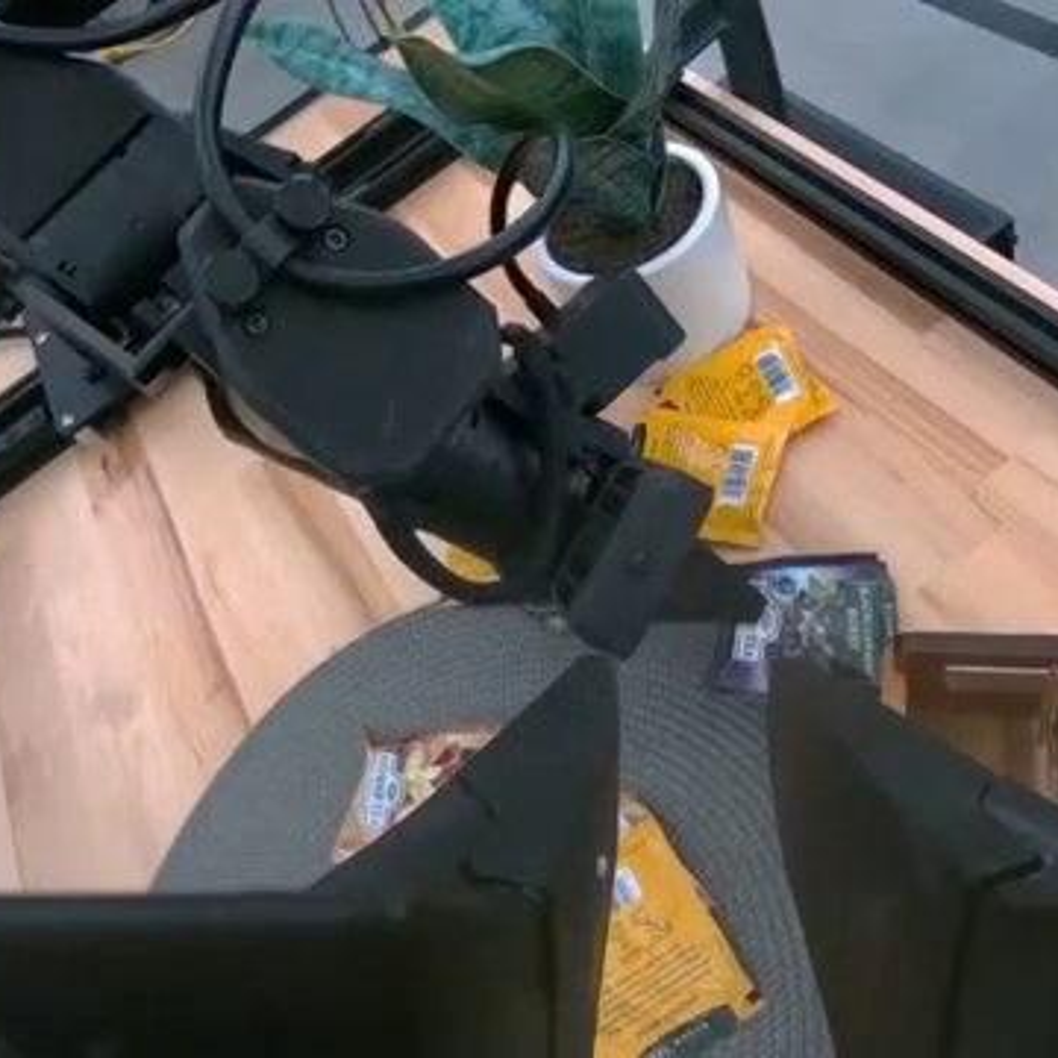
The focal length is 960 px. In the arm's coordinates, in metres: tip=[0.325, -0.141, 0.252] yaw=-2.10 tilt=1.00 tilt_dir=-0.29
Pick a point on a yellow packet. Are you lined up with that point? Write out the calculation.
Yellow packet: at (750, 380)
Spot straight below the gripper: (913, 1007)
Offset right in the picture ~ -0.028 m
Offset up in the picture ~ 0.272 m
Picture right, in the arm's axes = (cos(yaw), sin(yaw)) = (cos(-2.10), sin(-2.10)) = (-0.505, -0.863)
Picture up, in the arm's axes = (-sin(yaw), cos(yaw)) = (0.863, -0.505)
Move = offset right * picture right + offset up * picture up = -0.028 * (-0.505, -0.863) + 0.272 * (0.863, -0.505) = (0.249, -0.113) m
New position = tip + move = (0.325, -0.141) + (0.249, -0.113) = (0.574, -0.254) m
Distance to move = sqrt(0.249**2 + (-0.113)**2) = 0.273 m
Lined up (within 0.02 m)? 0.273 >= 0.02, so no
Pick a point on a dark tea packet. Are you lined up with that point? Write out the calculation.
Dark tea packet: at (830, 618)
Spot straight below the gripper: (913, 1007)
Offset right in the picture ~ -0.006 m
Offset up in the picture ~ 0.138 m
Picture right, in the arm's axes = (cos(yaw), sin(yaw)) = (cos(-2.10), sin(-2.10)) = (-0.505, -0.863)
Picture up, in the arm's axes = (-sin(yaw), cos(yaw)) = (0.863, -0.505)
Move = offset right * picture right + offset up * picture up = -0.006 * (-0.505, -0.863) + 0.138 * (0.863, -0.505) = (0.122, -0.065) m
New position = tip + move = (0.325, -0.141) + (0.122, -0.065) = (0.447, -0.206) m
Distance to move = sqrt(0.122**2 + (-0.065)**2) = 0.138 m
Lined up (within 0.02 m)? 0.138 >= 0.02, so no
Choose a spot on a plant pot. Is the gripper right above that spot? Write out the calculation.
Plant pot: at (692, 274)
Spot straight below the gripper: (913, 1007)
Offset right in the picture ~ -0.042 m
Offset up in the picture ~ 0.299 m
Picture right, in the arm's axes = (cos(yaw), sin(yaw)) = (cos(-2.10), sin(-2.10)) = (-0.505, -0.863)
Picture up, in the arm's axes = (-sin(yaw), cos(yaw)) = (0.863, -0.505)
Move = offset right * picture right + offset up * picture up = -0.042 * (-0.505, -0.863) + 0.299 * (0.863, -0.505) = (0.279, -0.115) m
New position = tip + move = (0.325, -0.141) + (0.279, -0.115) = (0.604, -0.256) m
Distance to move = sqrt(0.279**2 + (-0.115)**2) = 0.302 m
Lined up (within 0.02 m)? 0.302 >= 0.02, so no
